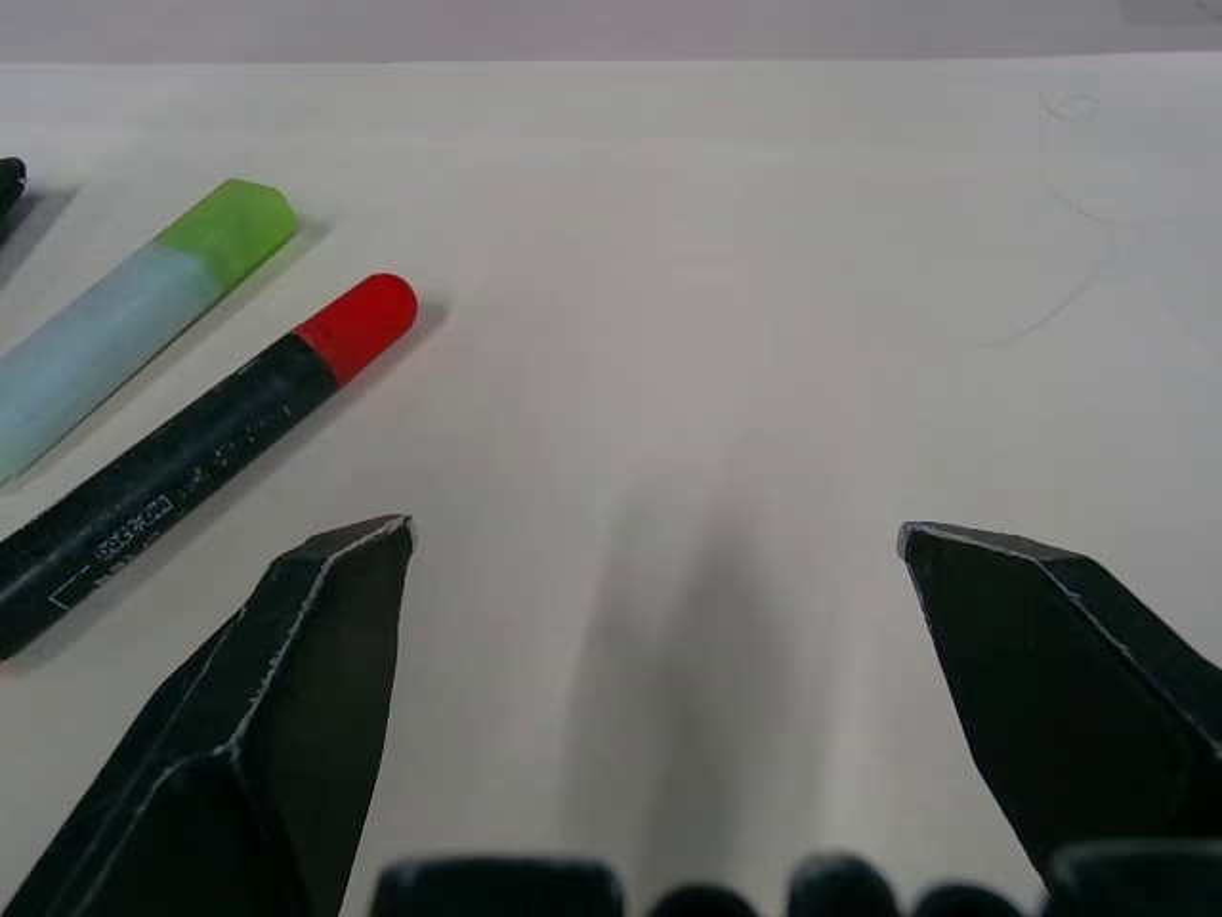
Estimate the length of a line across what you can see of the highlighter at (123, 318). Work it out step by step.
Real size ≈ 2.4 cm
Opposite edges: (95, 285), (154, 354)
Size in pixels = √((154 - 95)² + (354 - 285)²) = 91 px
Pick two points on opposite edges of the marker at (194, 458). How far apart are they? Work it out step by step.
Real size ≈ 2.0 cm
Opposite edges: (165, 422), (218, 489)
Size in pixels = √((218 - 165)² + (489 - 422)²) = 85 px
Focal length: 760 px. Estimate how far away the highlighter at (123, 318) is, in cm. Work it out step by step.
Depth = focal length × real size / size in pixels = 760 × 2.4 / 91 = 20.0 cm
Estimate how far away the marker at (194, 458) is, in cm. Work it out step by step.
Depth = focal length × real size / size in pixels = 760 × 2.0 / 85 = 17.9 cm
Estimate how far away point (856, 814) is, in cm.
12.0
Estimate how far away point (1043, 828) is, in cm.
7.1
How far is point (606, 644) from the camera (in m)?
0.143
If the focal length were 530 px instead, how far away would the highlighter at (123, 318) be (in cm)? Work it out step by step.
Depth = focal length × real size / size in pixels = 530 × 2.4 / 91 = 14.0 cm
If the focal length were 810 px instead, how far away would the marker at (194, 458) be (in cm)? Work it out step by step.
Depth = focal length × real size / size in pixels = 810 × 2.0 / 85 = 19.1 cm
